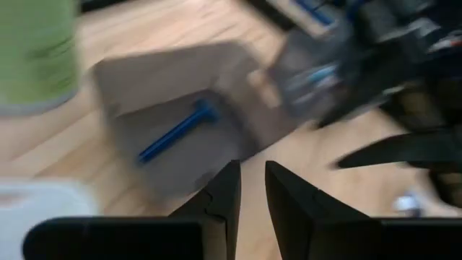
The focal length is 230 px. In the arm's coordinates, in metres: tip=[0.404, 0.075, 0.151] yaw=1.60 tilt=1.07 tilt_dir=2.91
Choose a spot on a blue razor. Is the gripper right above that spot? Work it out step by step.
Blue razor: pixel (174, 131)
Where the gripper would land: (175, 244)
Error right in the picture ≈ -0.023 m
Error up in the picture ≈ 0.112 m
Picture right, in the arm's axes = (cos(yaw), sin(yaw)) = (cos(1.60), sin(1.60)) = (-0.029, 1.000)
Picture up, in the arm's axes = (-sin(yaw), cos(yaw)) = (-1.000, -0.029)
Move = error right × picture right + error up × picture up = -0.023 × (-0.029, 1.000) + 0.112 × (-1.000, -0.029) = (-0.111, -0.026) m
New position = tip + move = (0.404, 0.075) + (-0.111, -0.026) = (0.293, 0.049) m
Distance to move = √((-0.111)² + (-0.026)²) = 0.114 m
Lined up (within 0.02 m)? 0.114 ≥ 0.02, so no
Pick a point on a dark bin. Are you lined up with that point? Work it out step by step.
Dark bin: pixel (180, 108)
Where the gripper would land: (175, 244)
Error right in the picture ≈ -0.018 m (as if seen from straight overhead; perspective puts the point's pixel right of the landing spot)
Error up in the picture ≈ 0.161 m
Picture right, in the arm's axes = (cos(yaw), sin(yaw)) = (cos(1.60), sin(1.60)) = (-0.029, 1.000)
Picture up, in the arm's axes = (-sin(yaw), cos(yaw)) = (-1.000, -0.029)
Move = error right × picture right + error up × picture up = -0.018 × (-0.029, 1.000) + 0.161 × (-1.000, -0.029) = (-0.160, -0.023) m
New position = tip + move = (0.404, 0.075) + (-0.160, -0.023) = (0.244, 0.052) m
Distance to move = √((-0.160)² + (-0.023)²) = 0.162 m
Lined up (within 0.02 m)? 0.162 ≥ 0.02, so no
